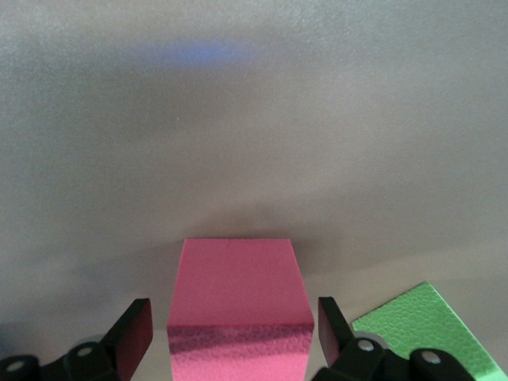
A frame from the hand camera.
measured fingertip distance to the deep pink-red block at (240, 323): 4.0 centimeters
